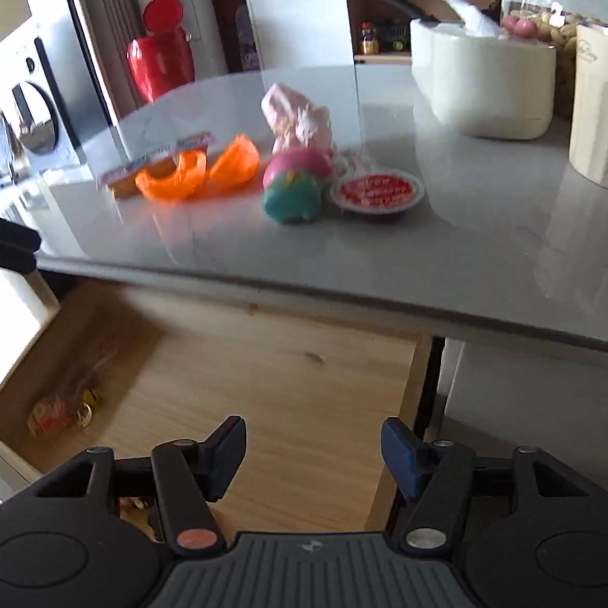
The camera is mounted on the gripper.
Could you tell me whether the teal toy seen at [295, 196] would fit into a gap 0.086 metres wide? True or false? True.
From this vantage point, how far off is the teal toy seen at [295, 196]? Round it. Reply in plain English. Estimated at 0.22 metres.
